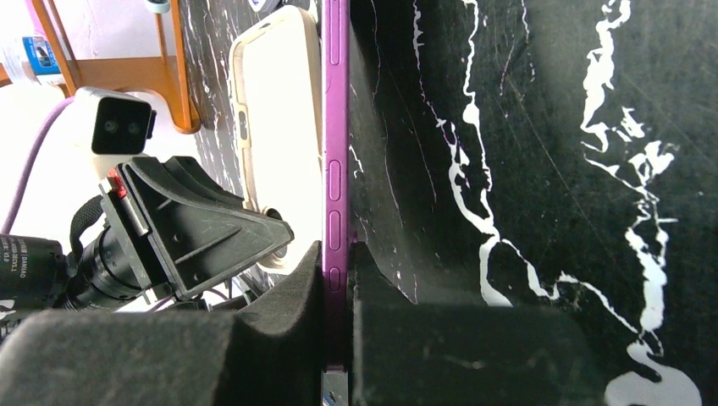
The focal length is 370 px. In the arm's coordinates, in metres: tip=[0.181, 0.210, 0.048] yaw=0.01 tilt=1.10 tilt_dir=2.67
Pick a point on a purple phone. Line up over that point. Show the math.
Purple phone: at (333, 46)
Where the gripper would land: (412, 227)
Offset right in the picture ≈ 0.011 m (as if seen from straight overhead; perspective puts the point's pixel left of the landing spot)
Offset up in the picture ≈ 0.077 m
Picture right, in the arm's axes = (cos(yaw), sin(yaw)) = (cos(0.01), sin(0.01)) = (1.000, 0.010)
Picture up, in the arm's axes = (-sin(yaw), cos(yaw)) = (-0.010, 1.000)
Move = offset right · picture right + offset up · picture up = 0.011 · (1.000, 0.010) + 0.077 · (-0.010, 1.000) = (0.010, 0.077) m
Target = tip + move = (0.181, 0.210) + (0.010, 0.077) = (0.191, 0.287) m
Length of the move = √(0.010² + 0.077²) = 0.078 m
Lined up already (within 0.02 m)? 0.078 ≥ 0.02, so no
